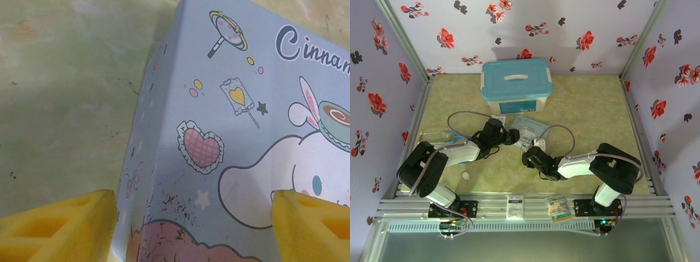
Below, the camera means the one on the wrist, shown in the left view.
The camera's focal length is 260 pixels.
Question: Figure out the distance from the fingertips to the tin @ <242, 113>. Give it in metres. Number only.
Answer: 0.034

